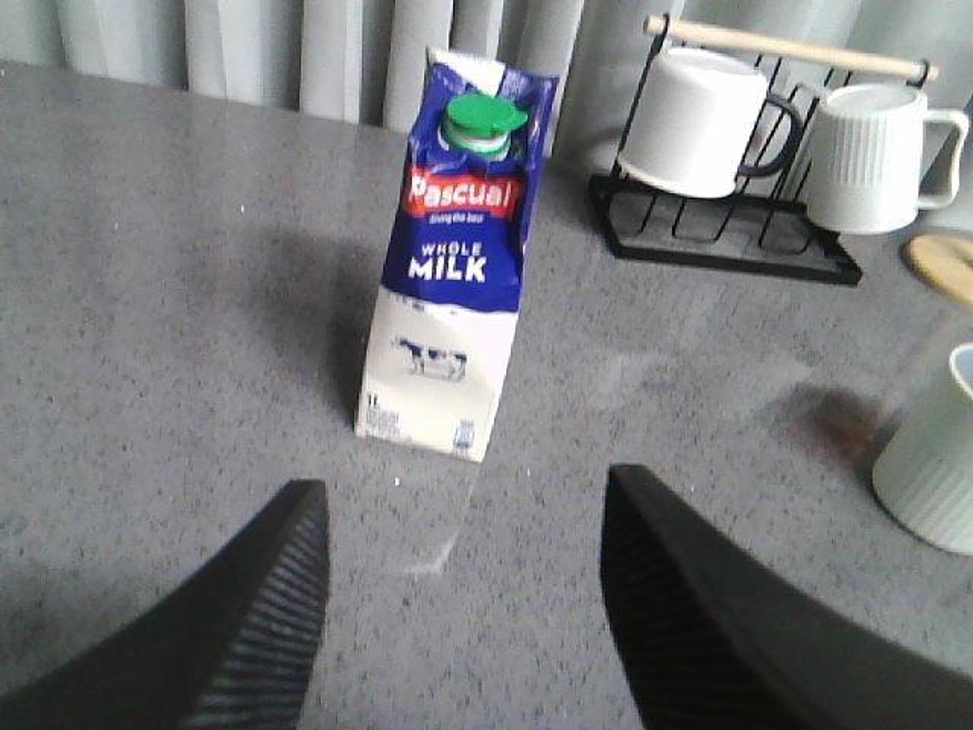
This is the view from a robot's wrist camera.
Compared with the plain white mug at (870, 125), the milk carton at (444, 323) is, in distance from the camera, closer.
Carrying the milk carton at (444, 323) to the plain white mug means a horizontal move to the right in the frame.
the on-screen vertical direction for getting the milk carton at (444, 323) to the plain white mug is up
